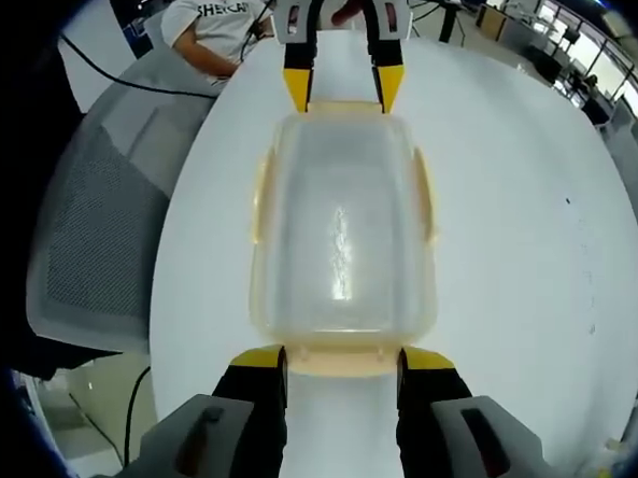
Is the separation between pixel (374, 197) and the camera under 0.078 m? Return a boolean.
false

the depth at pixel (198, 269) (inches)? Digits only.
8.5

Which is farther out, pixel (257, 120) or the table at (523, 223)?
pixel (257, 120)

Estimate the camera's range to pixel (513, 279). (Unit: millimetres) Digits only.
173

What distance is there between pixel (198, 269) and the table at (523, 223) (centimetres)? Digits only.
37.5

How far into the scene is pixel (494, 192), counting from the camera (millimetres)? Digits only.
209

